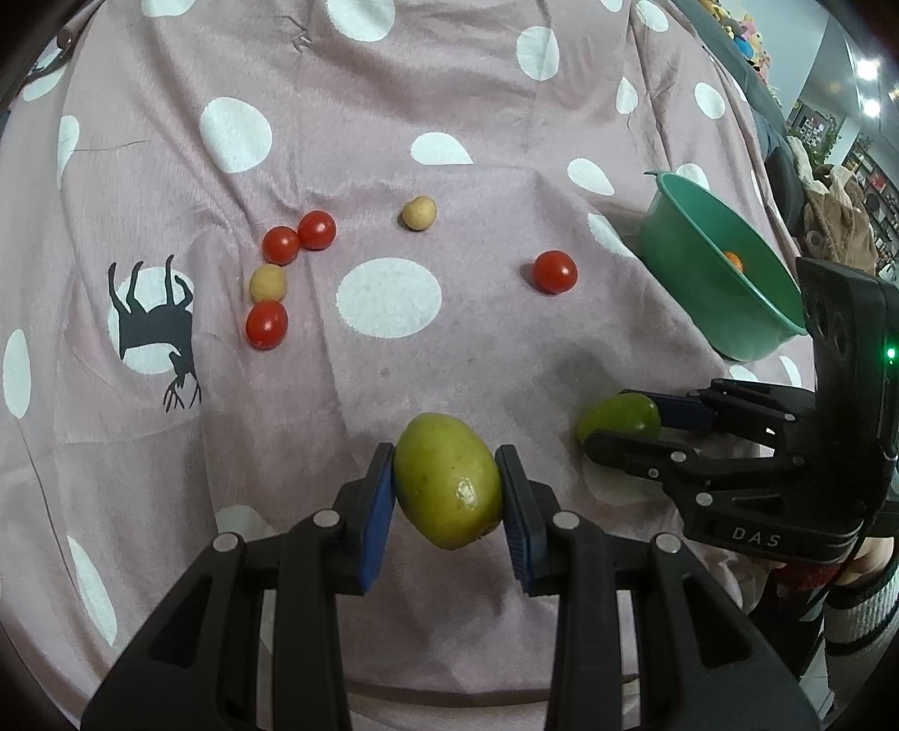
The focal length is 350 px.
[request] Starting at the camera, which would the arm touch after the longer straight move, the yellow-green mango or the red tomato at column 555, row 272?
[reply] The red tomato
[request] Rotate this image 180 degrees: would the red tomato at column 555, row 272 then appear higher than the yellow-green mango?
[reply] No
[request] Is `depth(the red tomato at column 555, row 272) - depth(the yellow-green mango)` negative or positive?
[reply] Positive
